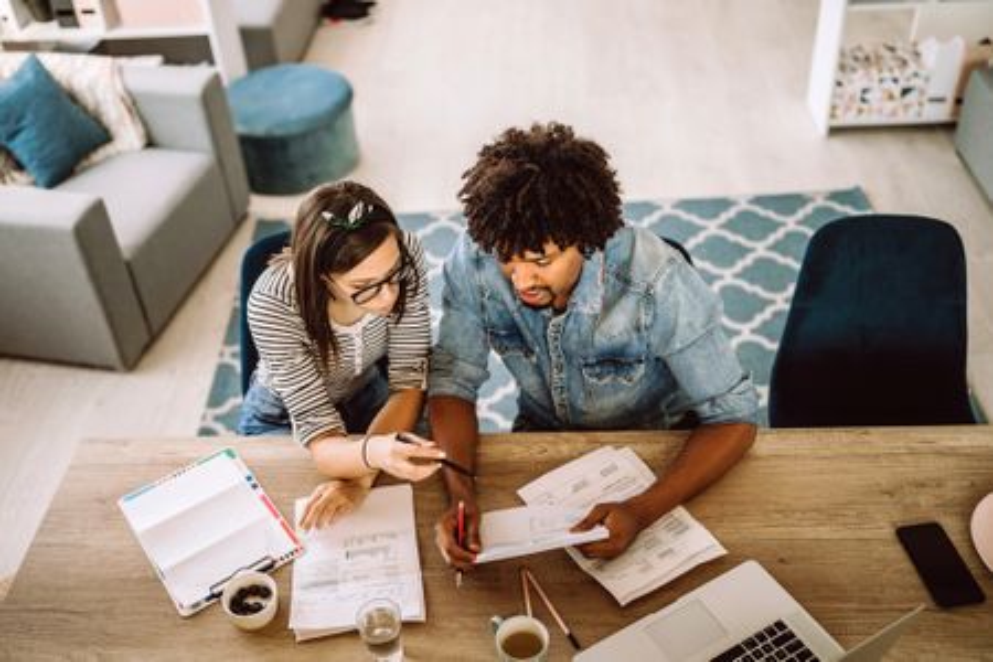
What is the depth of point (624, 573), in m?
1.623
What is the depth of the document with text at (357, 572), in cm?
160.1
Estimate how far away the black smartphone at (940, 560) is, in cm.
154.2
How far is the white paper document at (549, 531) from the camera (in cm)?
162.1
